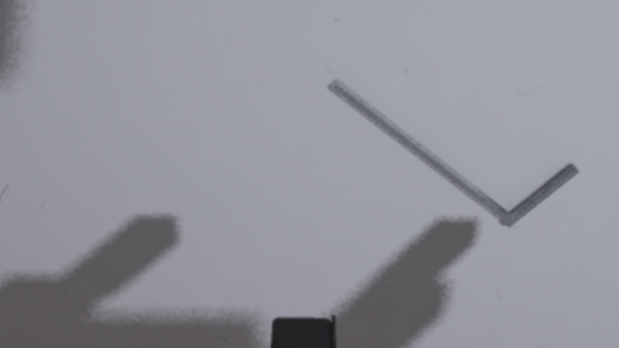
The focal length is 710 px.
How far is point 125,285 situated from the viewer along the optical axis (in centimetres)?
23.8

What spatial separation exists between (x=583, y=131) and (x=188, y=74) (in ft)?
0.377

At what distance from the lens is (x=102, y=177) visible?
214 millimetres

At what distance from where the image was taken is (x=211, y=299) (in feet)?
0.794

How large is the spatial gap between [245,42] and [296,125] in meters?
0.029

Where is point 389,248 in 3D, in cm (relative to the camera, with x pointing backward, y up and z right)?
(-23.0, -2.4, 2.6)

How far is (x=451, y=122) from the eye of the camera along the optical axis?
20.4 cm

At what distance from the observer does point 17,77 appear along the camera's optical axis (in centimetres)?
19.5

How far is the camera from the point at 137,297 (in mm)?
241

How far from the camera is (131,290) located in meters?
0.239

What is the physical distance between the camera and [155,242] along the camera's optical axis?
8.98 inches

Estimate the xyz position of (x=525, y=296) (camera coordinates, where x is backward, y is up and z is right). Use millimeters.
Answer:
(-242, -42, 74)

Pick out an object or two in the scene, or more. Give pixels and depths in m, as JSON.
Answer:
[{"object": "hex key", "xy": [446, 168], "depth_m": 0.209}]
